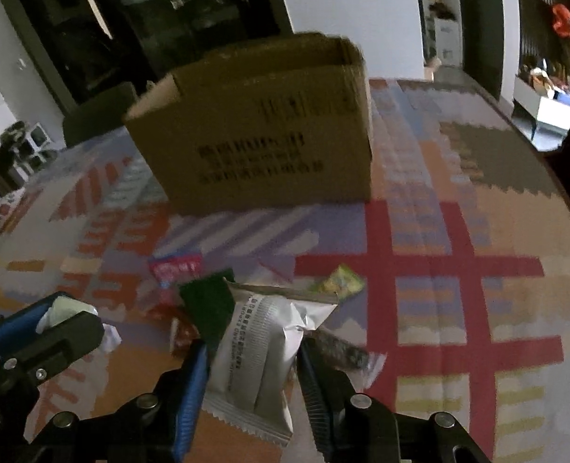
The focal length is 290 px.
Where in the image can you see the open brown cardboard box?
(267, 132)

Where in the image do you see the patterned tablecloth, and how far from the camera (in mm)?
(461, 273), 228 mm

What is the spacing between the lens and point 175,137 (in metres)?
0.257

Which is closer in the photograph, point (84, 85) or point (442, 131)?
point (442, 131)

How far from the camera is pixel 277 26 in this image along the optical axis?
1.127 meters

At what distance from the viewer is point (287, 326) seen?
10.2 cm

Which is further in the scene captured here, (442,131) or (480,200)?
(442,131)

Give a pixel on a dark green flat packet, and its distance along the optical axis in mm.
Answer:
[209,309], 223 mm

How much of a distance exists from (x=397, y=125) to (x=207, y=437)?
461 mm

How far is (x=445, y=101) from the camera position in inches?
17.89

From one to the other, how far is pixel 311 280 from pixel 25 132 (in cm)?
227.2

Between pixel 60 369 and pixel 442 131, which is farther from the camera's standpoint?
pixel 442 131

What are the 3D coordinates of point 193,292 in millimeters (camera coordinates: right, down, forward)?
(-79, 52, 237)

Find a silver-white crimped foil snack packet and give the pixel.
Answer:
(265,353)

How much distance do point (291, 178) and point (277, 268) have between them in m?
0.091

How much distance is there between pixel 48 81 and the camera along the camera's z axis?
1232 mm

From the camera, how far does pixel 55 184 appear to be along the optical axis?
599mm

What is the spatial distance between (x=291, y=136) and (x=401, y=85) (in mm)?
431

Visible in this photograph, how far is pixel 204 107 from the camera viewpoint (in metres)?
0.232

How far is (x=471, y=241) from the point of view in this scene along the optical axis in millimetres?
248

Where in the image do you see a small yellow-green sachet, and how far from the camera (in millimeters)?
[343, 283], 236 millimeters

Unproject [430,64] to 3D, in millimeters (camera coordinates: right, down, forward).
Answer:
(957, -1096, 1478)
